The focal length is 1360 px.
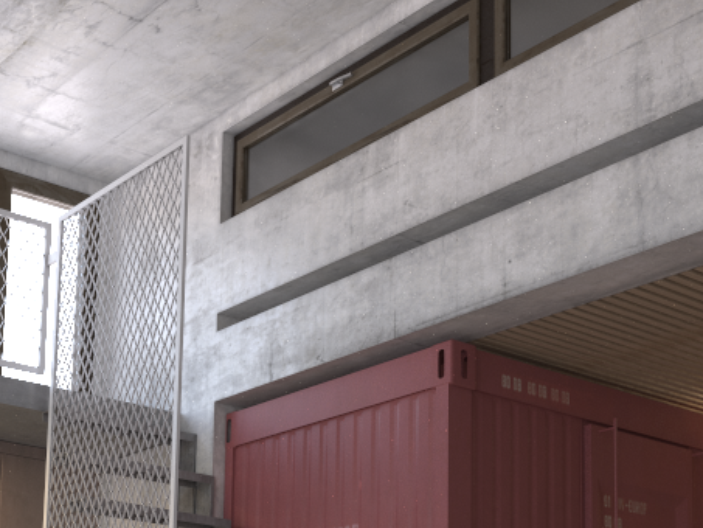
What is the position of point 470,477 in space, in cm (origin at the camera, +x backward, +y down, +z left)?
(-682, 105, -60)

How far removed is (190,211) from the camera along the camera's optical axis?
8973 millimetres

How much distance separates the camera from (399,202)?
7.37 meters

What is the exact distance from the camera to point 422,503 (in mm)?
6822

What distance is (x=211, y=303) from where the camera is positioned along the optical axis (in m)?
8.53

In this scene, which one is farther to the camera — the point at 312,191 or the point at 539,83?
the point at 312,191

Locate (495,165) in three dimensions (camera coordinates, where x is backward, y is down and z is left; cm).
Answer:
(-688, -45, -68)

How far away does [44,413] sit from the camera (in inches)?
309

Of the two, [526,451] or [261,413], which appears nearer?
[526,451]

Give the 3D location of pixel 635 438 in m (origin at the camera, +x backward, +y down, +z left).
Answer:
(-7.73, 0.97, -1.58)

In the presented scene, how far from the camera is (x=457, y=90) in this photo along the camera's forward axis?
736 cm

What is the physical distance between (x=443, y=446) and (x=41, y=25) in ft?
10.9

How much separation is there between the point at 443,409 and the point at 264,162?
7.93 ft

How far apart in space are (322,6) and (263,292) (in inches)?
62.0

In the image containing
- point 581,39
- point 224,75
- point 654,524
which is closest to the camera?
point 581,39

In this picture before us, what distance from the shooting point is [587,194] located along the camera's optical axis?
20.9 ft

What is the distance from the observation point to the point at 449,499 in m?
6.68

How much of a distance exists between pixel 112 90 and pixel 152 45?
1.96 feet

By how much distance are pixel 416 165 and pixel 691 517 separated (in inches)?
102

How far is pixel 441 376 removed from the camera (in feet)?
24.2

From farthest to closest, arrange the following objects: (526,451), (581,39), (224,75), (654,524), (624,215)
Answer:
(224,75) > (654,524) > (526,451) > (581,39) > (624,215)

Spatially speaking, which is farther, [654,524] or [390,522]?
[654,524]

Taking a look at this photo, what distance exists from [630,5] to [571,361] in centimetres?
186
